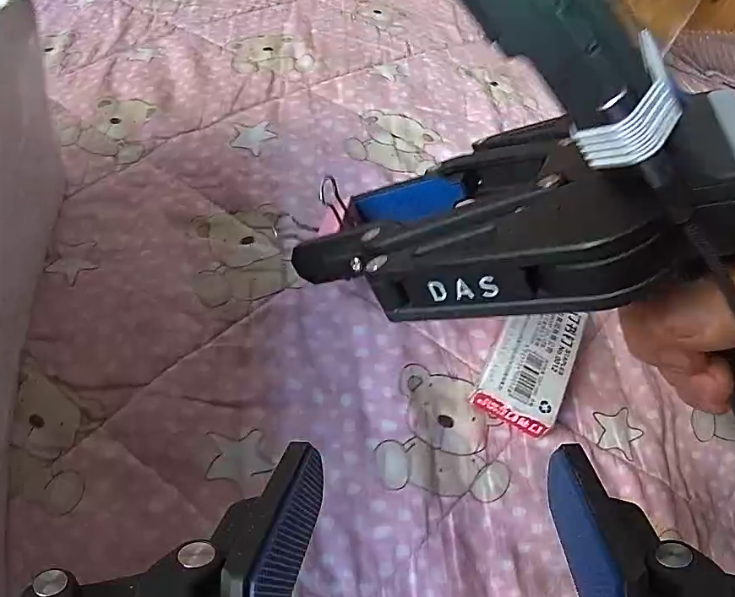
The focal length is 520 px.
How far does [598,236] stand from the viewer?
0.352 ft

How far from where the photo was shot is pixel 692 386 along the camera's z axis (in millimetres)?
155

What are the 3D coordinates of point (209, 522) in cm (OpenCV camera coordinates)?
(-6.0, 8.1, 17.3)

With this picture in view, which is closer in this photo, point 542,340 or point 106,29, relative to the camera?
point 542,340

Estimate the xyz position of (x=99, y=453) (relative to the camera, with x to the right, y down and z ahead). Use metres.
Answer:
(-0.107, 0.059, 0.178)

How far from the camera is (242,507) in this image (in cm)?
9.5

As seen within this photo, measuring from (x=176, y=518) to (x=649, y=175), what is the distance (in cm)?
18.7

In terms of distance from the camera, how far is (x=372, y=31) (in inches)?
15.27

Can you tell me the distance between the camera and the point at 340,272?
196mm

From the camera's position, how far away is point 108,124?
0.276m

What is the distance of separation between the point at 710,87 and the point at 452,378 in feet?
1.980

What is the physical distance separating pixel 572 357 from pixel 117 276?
0.703 ft

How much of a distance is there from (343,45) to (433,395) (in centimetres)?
28.4

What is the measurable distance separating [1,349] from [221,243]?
0.380 ft

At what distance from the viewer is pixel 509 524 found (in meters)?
0.192

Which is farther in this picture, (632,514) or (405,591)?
(405,591)

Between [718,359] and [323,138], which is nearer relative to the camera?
[718,359]

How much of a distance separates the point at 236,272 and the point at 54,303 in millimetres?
90

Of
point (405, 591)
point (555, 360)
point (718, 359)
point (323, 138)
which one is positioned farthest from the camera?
point (323, 138)

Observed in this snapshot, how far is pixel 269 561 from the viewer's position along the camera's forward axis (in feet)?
0.269

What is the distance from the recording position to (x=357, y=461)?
0.647ft

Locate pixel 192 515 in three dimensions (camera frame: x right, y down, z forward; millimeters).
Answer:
(-67, 79, 173)

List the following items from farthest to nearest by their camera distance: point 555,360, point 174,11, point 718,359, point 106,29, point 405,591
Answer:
point 174,11 → point 106,29 → point 555,360 → point 405,591 → point 718,359
